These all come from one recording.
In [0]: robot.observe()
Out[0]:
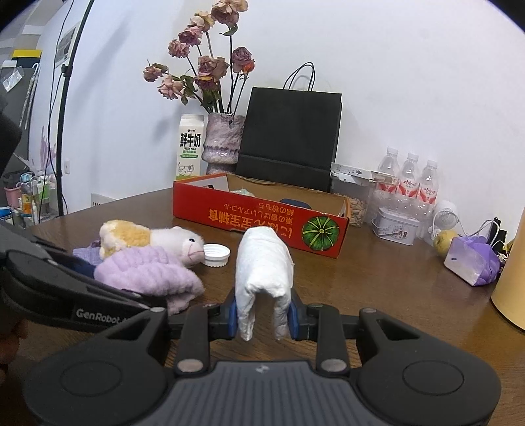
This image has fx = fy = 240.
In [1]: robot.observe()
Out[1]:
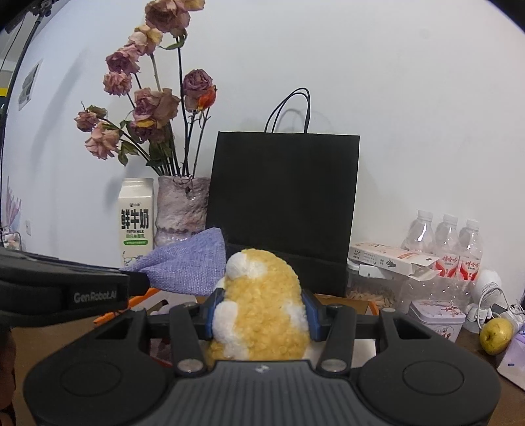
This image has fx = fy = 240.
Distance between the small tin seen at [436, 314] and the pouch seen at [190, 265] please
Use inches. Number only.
15.3
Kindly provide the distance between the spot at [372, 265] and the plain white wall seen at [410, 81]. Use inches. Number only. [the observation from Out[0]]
22.2
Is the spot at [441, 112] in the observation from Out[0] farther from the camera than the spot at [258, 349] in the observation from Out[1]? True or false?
True
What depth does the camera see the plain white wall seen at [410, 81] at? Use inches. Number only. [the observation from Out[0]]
19.8
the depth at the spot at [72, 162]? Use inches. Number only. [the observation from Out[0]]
45.1
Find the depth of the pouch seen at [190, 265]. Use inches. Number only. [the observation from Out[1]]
7.7
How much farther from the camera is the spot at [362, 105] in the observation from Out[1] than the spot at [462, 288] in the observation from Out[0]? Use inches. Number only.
3.4
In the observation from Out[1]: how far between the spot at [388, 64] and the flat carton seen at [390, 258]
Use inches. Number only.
16.4
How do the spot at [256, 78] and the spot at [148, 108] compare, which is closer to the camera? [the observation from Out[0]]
spot at [256, 78]
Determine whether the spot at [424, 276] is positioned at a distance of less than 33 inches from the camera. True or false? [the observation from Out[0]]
True
